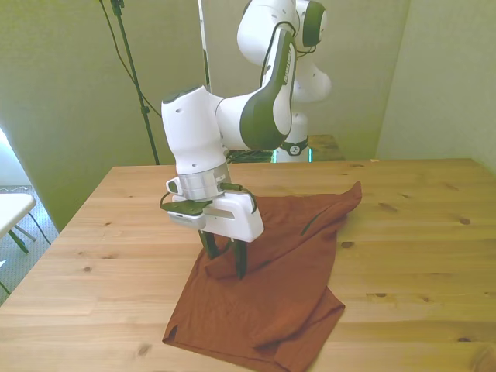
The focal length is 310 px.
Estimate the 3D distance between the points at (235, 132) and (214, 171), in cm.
7.6
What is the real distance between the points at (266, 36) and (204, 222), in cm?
36.4
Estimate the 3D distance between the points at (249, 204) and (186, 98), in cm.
18.8
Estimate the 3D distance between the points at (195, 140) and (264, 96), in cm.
13.0
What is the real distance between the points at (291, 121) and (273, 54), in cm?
13.2
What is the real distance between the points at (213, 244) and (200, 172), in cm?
18.0
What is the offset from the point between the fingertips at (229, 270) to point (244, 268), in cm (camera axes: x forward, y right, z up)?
-3.1, 3.1, 1.1
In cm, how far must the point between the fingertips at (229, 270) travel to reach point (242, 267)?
4.8
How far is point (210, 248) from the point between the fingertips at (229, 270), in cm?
5.6
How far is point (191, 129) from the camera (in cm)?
47.0
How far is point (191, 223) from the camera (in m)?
0.597
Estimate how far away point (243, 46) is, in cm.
62.9
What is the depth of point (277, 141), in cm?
50.5
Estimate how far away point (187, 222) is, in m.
0.609
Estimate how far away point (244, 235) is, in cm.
49.6
